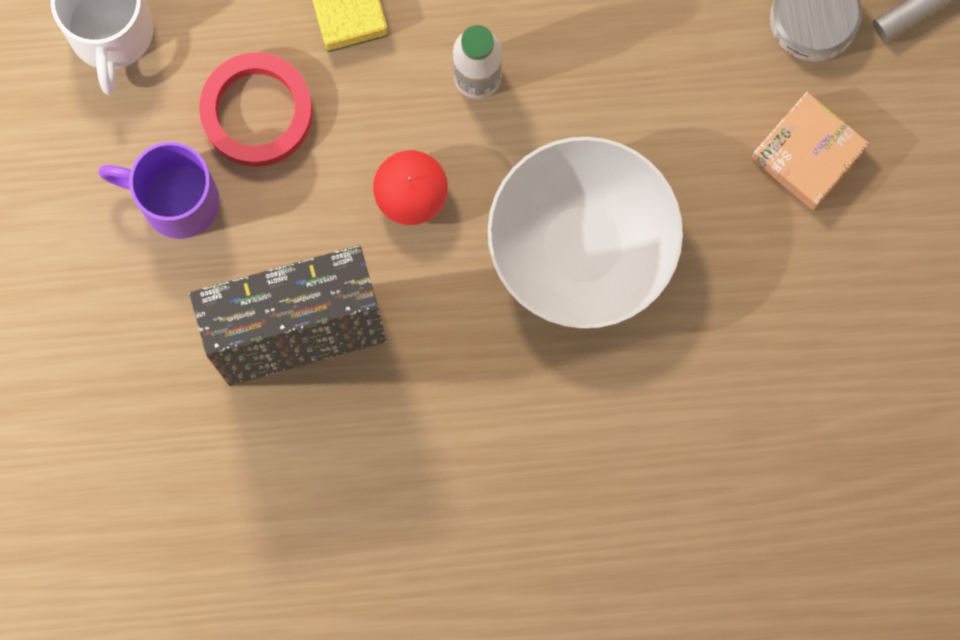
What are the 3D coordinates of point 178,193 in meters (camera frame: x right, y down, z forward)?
(-0.288, -0.121, 2.448)

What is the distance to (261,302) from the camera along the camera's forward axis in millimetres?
2224

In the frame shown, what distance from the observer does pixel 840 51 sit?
8.057 feet

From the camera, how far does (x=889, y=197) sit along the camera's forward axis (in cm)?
245.0

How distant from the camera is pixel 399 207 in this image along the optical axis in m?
2.392

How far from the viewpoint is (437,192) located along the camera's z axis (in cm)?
239.6

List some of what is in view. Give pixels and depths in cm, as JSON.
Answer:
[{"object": "mug", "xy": [105, 33], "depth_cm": 247.2}]

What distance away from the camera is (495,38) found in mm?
2374

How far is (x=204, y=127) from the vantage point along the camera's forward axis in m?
2.437

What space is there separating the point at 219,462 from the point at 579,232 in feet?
1.329

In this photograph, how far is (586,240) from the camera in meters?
2.440

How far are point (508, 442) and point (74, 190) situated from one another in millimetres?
481

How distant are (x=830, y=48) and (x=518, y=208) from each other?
335 millimetres

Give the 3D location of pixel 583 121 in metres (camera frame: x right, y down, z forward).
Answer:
(0.100, -0.191, 2.462)

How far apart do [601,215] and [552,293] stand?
9.1cm
